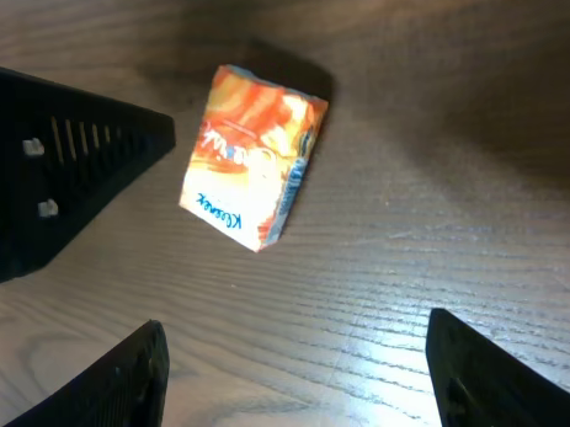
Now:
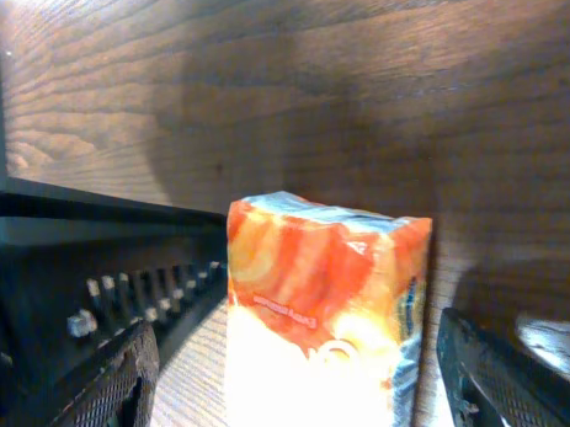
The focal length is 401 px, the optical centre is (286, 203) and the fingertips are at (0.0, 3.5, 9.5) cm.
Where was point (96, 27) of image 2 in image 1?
[78, 0]
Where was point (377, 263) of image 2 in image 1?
[297, 111]
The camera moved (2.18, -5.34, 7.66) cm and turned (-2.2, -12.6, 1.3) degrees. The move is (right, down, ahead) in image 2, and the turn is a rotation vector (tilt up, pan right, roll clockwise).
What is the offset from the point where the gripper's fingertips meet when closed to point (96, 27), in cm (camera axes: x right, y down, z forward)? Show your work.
Match in image 1: (78, 0)
Lens distortion: small
Without the rotation = (78, 0) rotated by (2.2, 12.6, -1.3) degrees = (173, 2)
Parallax in x = 173 - 96 = 77 px
Pixels from centre = 173 - 286 = -113 px
Depth = (focal length * move right - pixels from centre * move ahead) / parallax = (401 * 2.18 - (-113) * 7.66) / 77 = (874.18 - (-865.58)) / 77 = 1739.76 / 77 = 22.6 cm
Right of the camera: about -10.9 cm
Down from the camera: about -10.0 cm
Offset = (right, down, depth) - fingertips = (-10.9, -10.0, 22.6) - (0.0, 3.5, 9.5) = (-10.9, -13.5, 13.1) cm
Between the fingers? no
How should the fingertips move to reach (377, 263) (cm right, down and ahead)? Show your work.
Match in image 1: (297, 111)
Lens distortion: small
Without the rotation = (297, 111) rotated by (2.2, 12.6, -1.3) degrees = (385, 90)
Parallax in y = 90 - 263 = -173 px
Pixels from centre = 90 - 203 = -113 px
Depth = (focal length * move down - pixels from centre * move ahead) / parallax = (401 * (-5.34) - (-113) * 7.66) / (-173) = (-2141.34 - (-865.58)) / (-173) = -1275.76 / (-173) = 7.4 cm
Right of the camera = (x - centre x) * depth / focal length = (377 - 286) * 7.4 / 401 = 1.7 cm
Down from the camera = (y - centre y) * depth / focal length = (263 - 203) * 7.4 / 401 = 1.1 cm
Offset = (right, down, depth) - fingertips = (1.7, 1.1, 7.4) - (0.0, 3.5, 9.5) = (1.7, -2.4, -2.1) cm
Between the fingers? no
